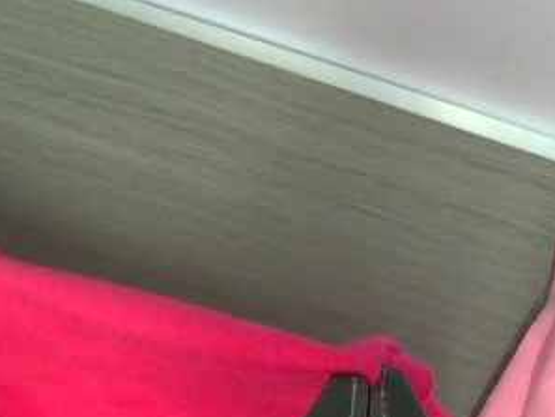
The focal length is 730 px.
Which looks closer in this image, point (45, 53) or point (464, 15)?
point (464, 15)

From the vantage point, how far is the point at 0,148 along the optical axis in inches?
16.84

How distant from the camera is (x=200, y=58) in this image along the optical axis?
0.422 metres

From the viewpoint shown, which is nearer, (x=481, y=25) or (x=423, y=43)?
(x=481, y=25)

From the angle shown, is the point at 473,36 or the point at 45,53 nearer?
the point at 473,36

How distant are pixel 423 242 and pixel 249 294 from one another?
0.092 metres

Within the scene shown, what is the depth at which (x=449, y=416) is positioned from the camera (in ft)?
1.096

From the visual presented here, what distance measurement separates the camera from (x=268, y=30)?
0.410m

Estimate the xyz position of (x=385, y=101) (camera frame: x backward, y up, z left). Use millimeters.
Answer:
(-394, 56, -58)

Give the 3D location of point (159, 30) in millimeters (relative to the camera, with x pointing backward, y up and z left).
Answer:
(-432, 97, 63)

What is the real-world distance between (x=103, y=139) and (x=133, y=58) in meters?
0.049

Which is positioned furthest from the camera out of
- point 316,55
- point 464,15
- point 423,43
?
point 316,55

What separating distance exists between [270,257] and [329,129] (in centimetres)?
7.5

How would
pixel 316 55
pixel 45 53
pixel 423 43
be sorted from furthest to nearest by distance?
1. pixel 45 53
2. pixel 316 55
3. pixel 423 43

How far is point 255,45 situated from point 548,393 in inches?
9.50

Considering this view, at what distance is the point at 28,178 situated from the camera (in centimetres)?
41.9

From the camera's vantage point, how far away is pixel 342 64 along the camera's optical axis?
40.1 cm

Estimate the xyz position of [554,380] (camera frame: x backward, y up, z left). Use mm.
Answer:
(-304, -75, -122)

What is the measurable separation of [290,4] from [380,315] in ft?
0.525

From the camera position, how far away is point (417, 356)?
34.7 cm

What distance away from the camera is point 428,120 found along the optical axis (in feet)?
1.264

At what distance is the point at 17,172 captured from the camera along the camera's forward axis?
1.382ft

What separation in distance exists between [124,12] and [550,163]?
25.1 cm
